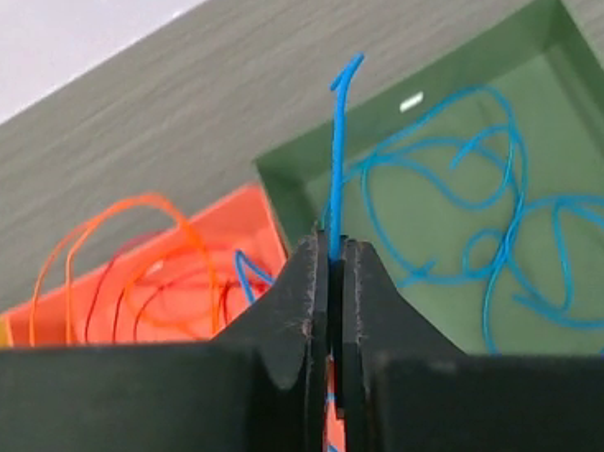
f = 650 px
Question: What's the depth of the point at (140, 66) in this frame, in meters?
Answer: 0.476 meters.

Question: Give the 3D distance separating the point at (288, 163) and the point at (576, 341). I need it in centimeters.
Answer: 18.4 centimeters.

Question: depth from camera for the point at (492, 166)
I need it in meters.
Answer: 0.362 meters.

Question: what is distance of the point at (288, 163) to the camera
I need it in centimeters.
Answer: 36.9 centimeters.

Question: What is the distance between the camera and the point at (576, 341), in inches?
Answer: 13.1 inches.

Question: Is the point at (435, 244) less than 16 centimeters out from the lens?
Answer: No.

